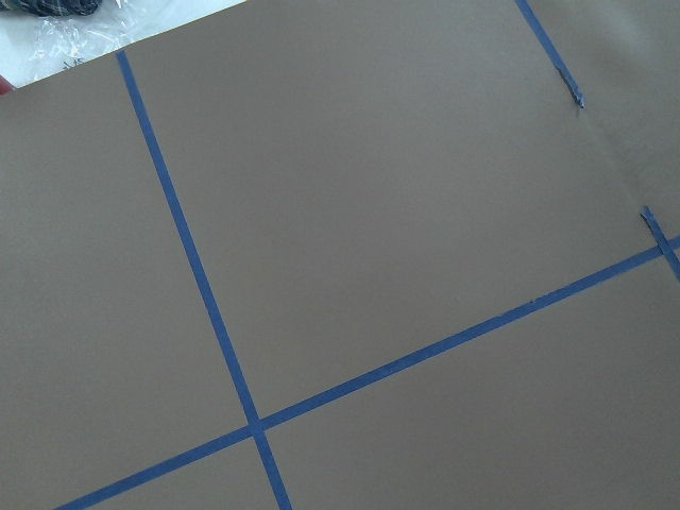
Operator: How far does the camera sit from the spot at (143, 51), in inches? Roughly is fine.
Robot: Approximately 20 inches
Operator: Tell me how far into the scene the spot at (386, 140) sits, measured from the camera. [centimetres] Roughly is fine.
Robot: Approximately 48 centimetres
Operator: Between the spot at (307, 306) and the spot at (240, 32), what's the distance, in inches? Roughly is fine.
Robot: Approximately 11 inches
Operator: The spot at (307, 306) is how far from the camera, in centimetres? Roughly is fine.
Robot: Approximately 44 centimetres
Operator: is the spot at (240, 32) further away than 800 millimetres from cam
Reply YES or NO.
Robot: NO
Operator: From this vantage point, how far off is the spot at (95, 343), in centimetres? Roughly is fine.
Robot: Approximately 44 centimetres
